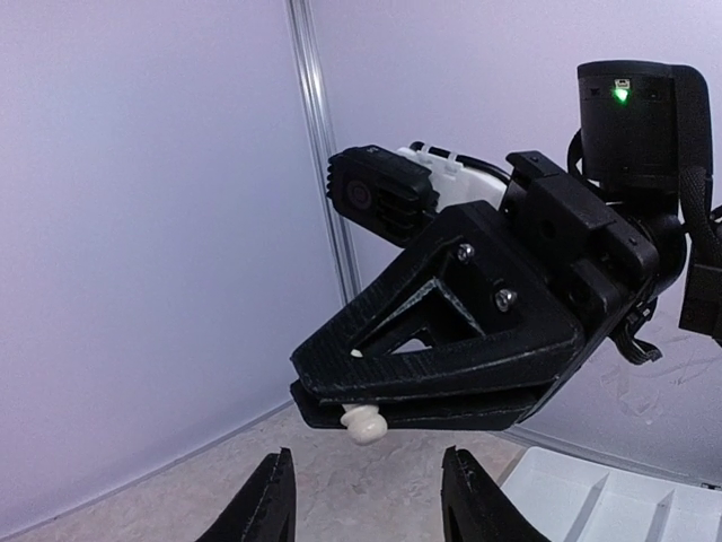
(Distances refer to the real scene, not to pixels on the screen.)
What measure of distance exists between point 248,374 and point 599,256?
0.62 metres

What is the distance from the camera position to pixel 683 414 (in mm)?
352

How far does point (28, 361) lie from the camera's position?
40.3 centimetres

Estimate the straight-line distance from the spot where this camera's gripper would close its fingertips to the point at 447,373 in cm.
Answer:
3.3

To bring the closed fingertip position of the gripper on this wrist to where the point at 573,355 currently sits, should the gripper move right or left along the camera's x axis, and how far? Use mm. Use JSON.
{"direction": "right", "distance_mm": 57}

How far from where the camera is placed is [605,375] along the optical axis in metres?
0.43

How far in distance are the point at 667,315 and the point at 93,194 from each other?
73.2 cm

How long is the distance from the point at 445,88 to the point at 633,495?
0.54 m

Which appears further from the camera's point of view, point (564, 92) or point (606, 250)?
point (564, 92)

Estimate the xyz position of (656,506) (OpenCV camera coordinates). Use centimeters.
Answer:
(31.2, 24.9, 29.0)

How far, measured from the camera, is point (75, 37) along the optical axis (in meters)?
0.39

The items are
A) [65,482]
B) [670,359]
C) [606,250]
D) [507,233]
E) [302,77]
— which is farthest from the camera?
[302,77]

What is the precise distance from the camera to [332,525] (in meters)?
0.39

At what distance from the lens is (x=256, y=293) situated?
639 mm

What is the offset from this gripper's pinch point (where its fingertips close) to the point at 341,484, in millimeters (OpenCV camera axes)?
(-27, 218, 359)

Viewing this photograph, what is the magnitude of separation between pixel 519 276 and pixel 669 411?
0.45m

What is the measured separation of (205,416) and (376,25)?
26.42 inches

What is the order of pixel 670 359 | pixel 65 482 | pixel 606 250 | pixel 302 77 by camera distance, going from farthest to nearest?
pixel 302 77
pixel 65 482
pixel 670 359
pixel 606 250

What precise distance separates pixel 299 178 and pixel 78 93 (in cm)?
39.3

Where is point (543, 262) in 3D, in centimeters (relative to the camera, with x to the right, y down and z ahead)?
(5.6, -0.3, 11.4)

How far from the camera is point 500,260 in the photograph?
115 millimetres

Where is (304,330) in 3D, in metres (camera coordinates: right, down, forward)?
(-0.104, 0.105, 0.707)

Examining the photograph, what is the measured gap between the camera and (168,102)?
0.51 metres

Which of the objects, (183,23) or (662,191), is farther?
(183,23)

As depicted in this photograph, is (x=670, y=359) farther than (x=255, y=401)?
No

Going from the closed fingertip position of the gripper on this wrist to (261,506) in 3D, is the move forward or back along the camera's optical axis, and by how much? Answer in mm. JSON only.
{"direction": "back", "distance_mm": 27}

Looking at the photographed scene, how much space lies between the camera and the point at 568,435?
488mm
